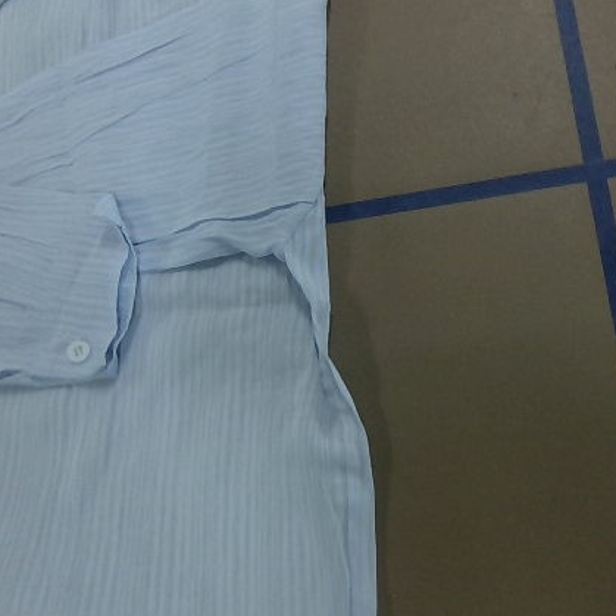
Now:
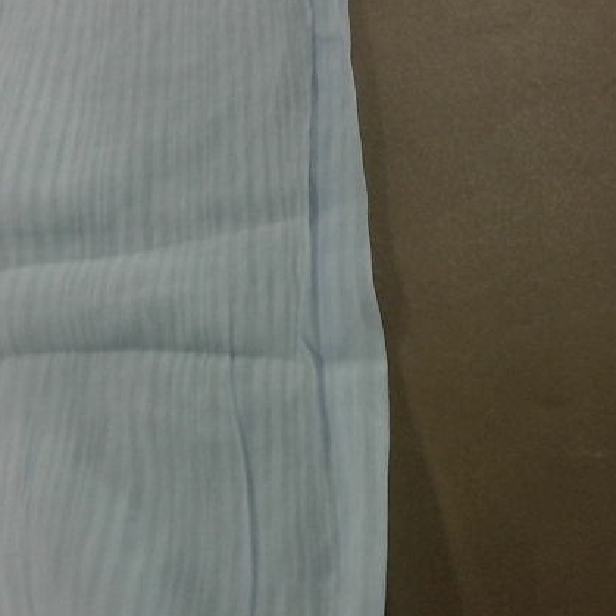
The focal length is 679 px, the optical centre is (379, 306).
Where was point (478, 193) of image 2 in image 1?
out of view
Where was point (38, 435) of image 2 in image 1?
out of view
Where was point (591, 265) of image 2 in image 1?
out of view
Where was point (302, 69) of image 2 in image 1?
out of view
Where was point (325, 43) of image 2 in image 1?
[358, 609]
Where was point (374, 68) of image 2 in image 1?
out of view
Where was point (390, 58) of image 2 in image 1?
out of view
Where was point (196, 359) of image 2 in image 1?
out of view
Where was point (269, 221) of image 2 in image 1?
out of view
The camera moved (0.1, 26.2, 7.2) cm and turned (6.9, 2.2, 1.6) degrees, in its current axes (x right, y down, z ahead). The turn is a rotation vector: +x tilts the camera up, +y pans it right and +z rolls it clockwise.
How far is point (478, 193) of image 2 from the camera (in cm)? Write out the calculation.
In image 1: out of view, so can't triangulate
Depth by eye ≈ 19.6 cm
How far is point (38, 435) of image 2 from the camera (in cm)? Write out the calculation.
In image 1: out of view, so can't triangulate
Depth by eye ≈ 18.7 cm
